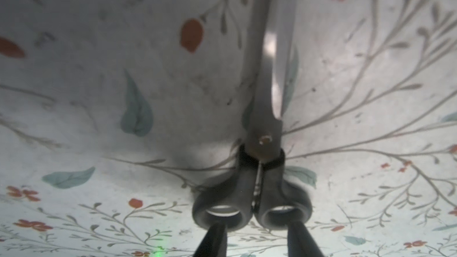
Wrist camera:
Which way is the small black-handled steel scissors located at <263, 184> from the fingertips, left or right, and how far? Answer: right 4 mm
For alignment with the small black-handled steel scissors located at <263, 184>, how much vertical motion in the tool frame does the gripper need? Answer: up 26 mm
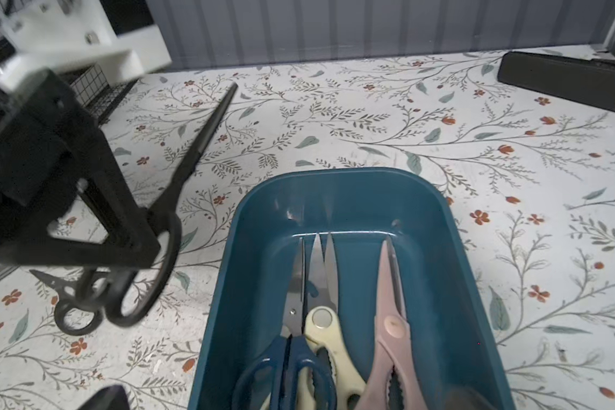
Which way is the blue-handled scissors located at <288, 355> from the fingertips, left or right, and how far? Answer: left 2 mm
